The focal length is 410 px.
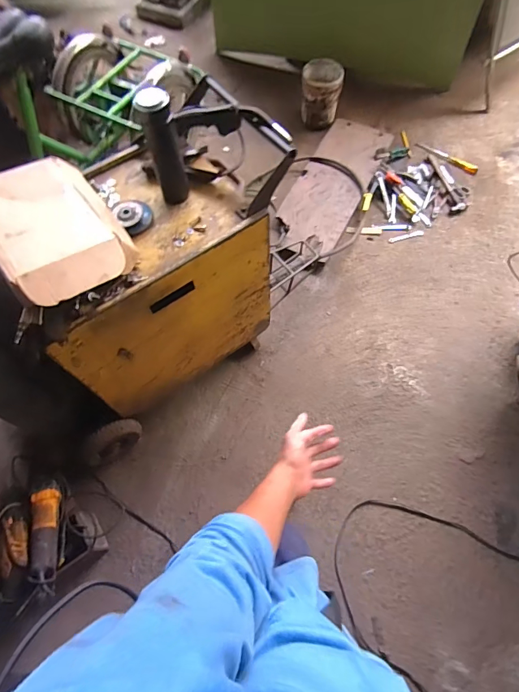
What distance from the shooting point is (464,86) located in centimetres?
217.4

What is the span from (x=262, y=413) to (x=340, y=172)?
1195 millimetres

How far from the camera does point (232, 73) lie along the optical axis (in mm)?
2348

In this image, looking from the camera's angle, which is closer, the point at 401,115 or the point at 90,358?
the point at 90,358

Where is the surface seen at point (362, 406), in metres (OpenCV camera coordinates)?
(0.364, 0.215, 1.438)

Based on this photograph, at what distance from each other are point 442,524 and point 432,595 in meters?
0.200

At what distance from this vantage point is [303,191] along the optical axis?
184.8cm

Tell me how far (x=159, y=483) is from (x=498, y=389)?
1.230m

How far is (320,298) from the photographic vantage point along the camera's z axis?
1635mm

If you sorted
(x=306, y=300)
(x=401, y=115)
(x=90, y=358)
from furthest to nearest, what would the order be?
(x=401, y=115), (x=306, y=300), (x=90, y=358)

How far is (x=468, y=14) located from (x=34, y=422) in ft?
8.604

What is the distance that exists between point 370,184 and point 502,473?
1300 millimetres

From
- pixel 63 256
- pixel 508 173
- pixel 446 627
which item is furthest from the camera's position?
pixel 508 173

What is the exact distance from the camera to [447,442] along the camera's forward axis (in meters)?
1.362

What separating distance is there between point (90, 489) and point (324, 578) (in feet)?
2.629

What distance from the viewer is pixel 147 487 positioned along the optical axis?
1352mm

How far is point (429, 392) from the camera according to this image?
1.438m

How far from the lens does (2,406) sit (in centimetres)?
102.8

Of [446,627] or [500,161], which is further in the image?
[500,161]

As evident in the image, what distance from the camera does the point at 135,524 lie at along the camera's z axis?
1.308 m

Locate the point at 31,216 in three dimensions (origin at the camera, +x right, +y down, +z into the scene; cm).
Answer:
(-44.3, -25.2, 79.3)

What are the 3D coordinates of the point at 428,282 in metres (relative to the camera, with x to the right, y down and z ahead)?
(0.687, -0.258, 1.652)
